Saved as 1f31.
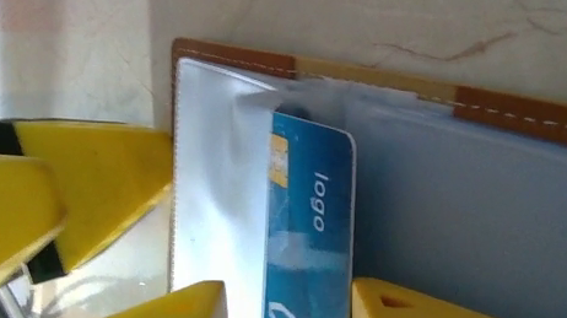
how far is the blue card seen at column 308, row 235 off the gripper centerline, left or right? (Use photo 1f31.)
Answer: right by 0.004 metres
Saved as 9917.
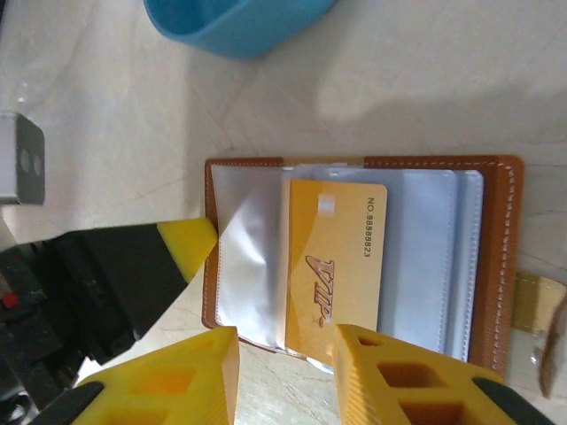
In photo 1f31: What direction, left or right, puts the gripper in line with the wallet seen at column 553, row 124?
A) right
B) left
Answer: A
